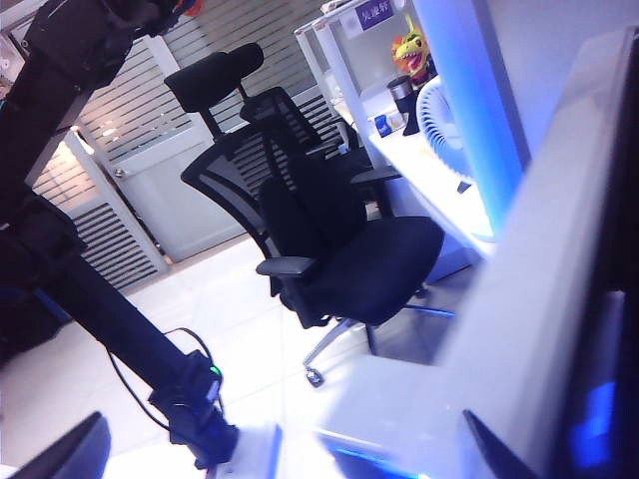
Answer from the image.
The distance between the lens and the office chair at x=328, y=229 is 136.6 centimetres.
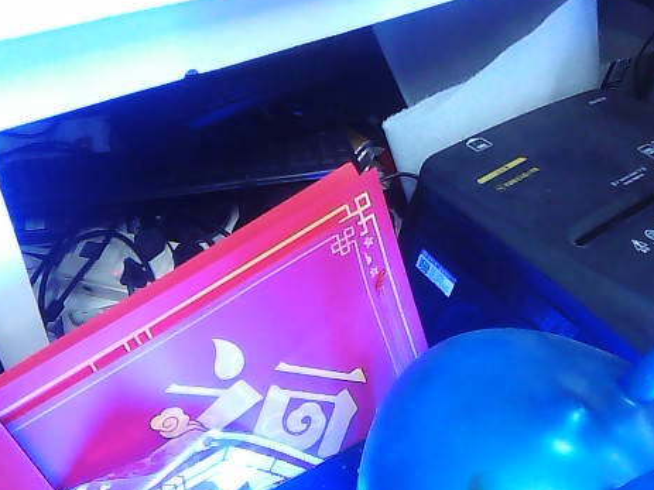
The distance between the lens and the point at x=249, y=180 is 74.4 centimetres.
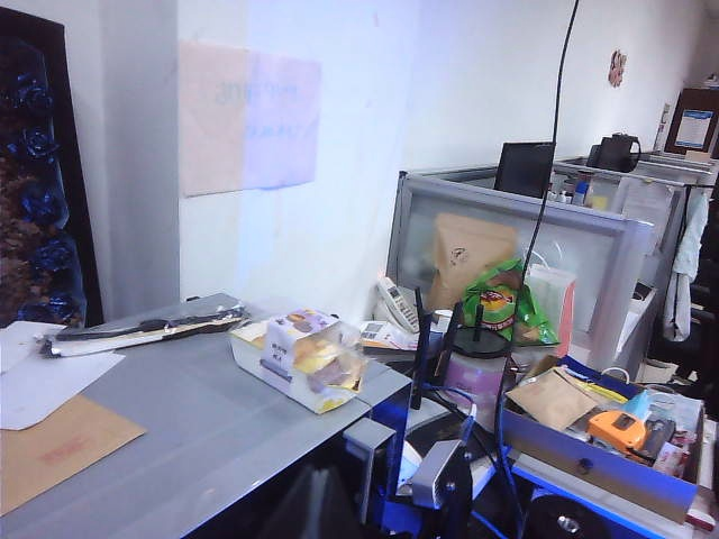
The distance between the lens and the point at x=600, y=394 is 95.4 centimetres.
